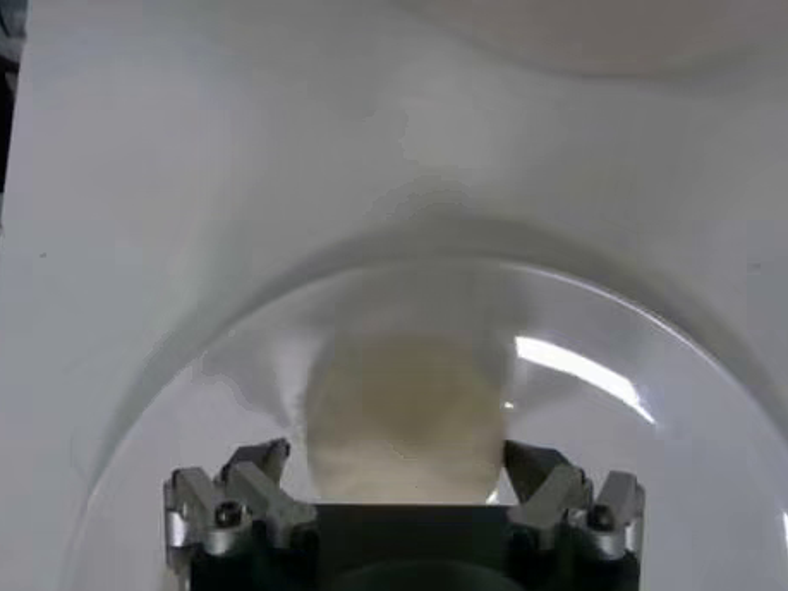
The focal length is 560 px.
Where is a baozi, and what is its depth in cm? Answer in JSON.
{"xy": [406, 404], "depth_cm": 23.4}
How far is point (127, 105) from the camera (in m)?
0.254
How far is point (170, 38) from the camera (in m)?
0.255
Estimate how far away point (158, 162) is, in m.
0.253
